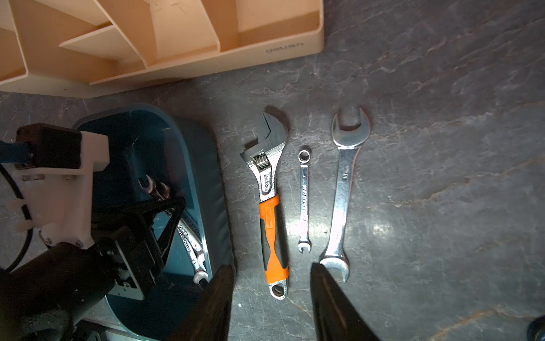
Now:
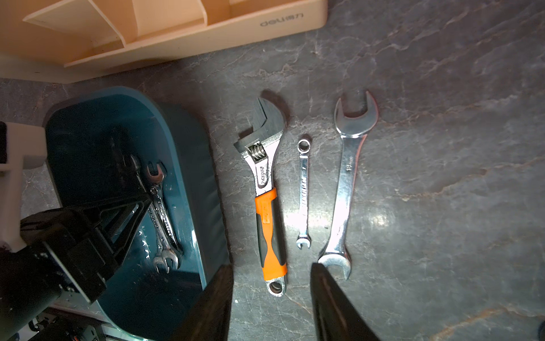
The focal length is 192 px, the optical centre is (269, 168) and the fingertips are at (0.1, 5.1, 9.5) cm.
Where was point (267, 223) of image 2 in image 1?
[270, 228]
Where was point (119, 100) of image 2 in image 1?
[139, 114]
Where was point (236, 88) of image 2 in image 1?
[243, 104]
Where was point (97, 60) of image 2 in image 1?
[120, 79]
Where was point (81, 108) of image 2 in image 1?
[104, 122]
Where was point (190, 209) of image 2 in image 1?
[201, 213]
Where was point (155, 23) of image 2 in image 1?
[172, 48]
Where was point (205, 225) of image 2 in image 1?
[213, 228]
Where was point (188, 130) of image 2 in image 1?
[199, 142]
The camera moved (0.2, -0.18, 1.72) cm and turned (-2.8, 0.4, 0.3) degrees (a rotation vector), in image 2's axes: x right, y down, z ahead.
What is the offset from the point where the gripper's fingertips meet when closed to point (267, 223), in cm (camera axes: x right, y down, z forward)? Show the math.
Same point in image 1: (270, 228)
Lens distortion: small
Without the rotation = (270, 228) rotated by (2.8, -0.4, -0.3) degrees = (269, 218)
Disparity in y = 218 - 223 = -5 px, too small to triangulate
Depth by eye: about 19.9 cm
Right of the camera: about -0.2 cm
Down from the camera: about 5.3 cm
From the fingertips = (right, down, depth) - fingertips = (-0.2, 5.3, 19.9) - (0.1, 5.1, 9.5) = (-0.3, 0.2, 10.4) cm
Would closing now pinch that exact spot? no
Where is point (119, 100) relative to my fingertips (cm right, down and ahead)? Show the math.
Same point in image 1: (139, 114)
Lens distortion: small
Without the rotation = (139, 114) rotated by (2.8, -0.4, -0.3) degrees = (135, 104)
Disparity in x = 135 - 119 = 16 px
Pixels from centre = 135 - 269 = -134 px
Depth = (focal length * move right - pixels from centre * move ahead) / disparity = (192 * 0.2 - (-134) * 1.72) / 16 = (38.4 - (-230.48)) / 16 = 268.88 / 16 = 16.8 cm
Right of the camera: about -13.2 cm
Down from the camera: about -5.6 cm
From the fingertips = (right, down, depth) - fingertips = (-13.2, -5.6, 16.8) - (0.1, 5.1, 9.5) = (-13.3, -10.7, 7.3) cm
Would closing now pinch that exact spot? no
